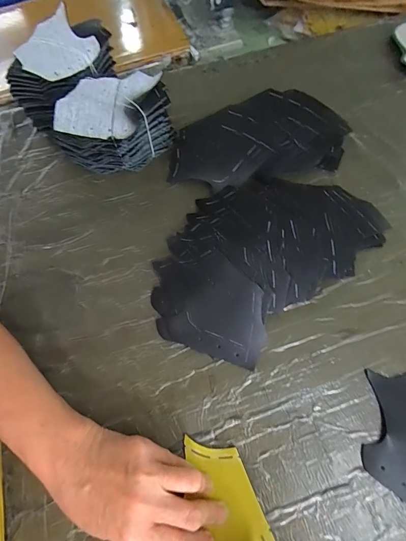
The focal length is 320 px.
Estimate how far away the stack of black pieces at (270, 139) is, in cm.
45.8
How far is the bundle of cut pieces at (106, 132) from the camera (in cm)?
43.8
